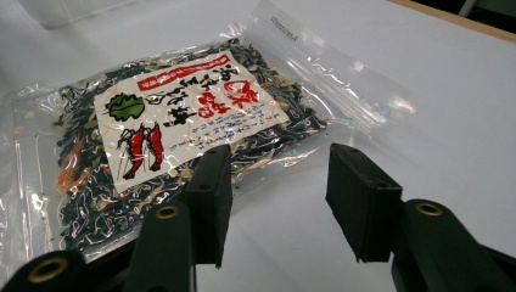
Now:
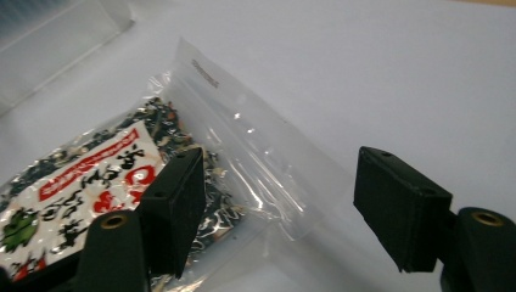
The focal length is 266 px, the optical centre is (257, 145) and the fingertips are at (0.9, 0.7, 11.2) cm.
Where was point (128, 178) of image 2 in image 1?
[226, 86]
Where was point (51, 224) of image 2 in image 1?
[158, 107]
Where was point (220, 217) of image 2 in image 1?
[311, 121]
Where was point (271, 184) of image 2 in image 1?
[350, 106]
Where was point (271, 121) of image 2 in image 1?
[350, 67]
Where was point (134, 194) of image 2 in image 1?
[232, 98]
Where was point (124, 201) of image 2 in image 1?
[225, 102]
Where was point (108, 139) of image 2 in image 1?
[198, 58]
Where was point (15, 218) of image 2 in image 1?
[116, 99]
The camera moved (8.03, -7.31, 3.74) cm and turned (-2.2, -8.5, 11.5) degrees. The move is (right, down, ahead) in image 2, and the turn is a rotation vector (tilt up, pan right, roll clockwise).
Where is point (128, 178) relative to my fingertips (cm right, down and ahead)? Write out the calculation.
Same point in image 1: (226, 86)
Lens distortion: small
Corrected for the turn = (226, 86) rotated by (2.2, 8.5, -11.5) degrees = (253, 79)
Disparity in x = 253 - 128 = 125 px
Pixels from centre = 253 - 257 = -4 px
Depth = (focal length * move right - pixels from centre * move ahead) / disparity = (266 * 8.03 - (-4) * 3.74) / 125 = (2135.98 - (-14.96)) / 125 = 2150.94 / 125 = 17.2 cm
Right of the camera = (x - centre x) * depth / focal length = (128 - 257) * 17.2 / 266 = -8.3 cm
Down from the camera = (y - centre y) * depth / focal length = (178 - 145) * 17.2 / 266 = 2.1 cm
Offset = (right, down, depth) - fingertips = (-8.3, 2.1, 17.2) - (0.9, 0.7, 11.2) = (-9.2, 1.4, 6.0) cm
Is that point where the fingertips would close? no
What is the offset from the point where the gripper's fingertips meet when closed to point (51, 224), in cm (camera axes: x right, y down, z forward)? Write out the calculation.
Same point in image 1: (158, 107)
Lens distortion: small
Corrected for the turn = (158, 107) rotated by (2.2, 8.5, -11.5) degrees = (194, 114)
Disparity in x = 194 - 51 = 143 px
Pixels from centre = 194 - 257 = -63 px
Depth = (focal length * move right - pixels from centre * move ahead) / disparity = (266 * 8.03 - (-63) * 3.74) / 143 = (2135.98 - (-235.62)) / 143 = 2371.6 / 143 = 16.6 cm
Right of the camera: about -13.0 cm
Down from the camera: about 5.0 cm
Offset = (right, down, depth) - fingertips = (-13.0, 5.0, 16.6) - (0.9, 0.7, 11.2) = (-13.9, 4.3, 5.4) cm
Is that point where the fingertips would close? no
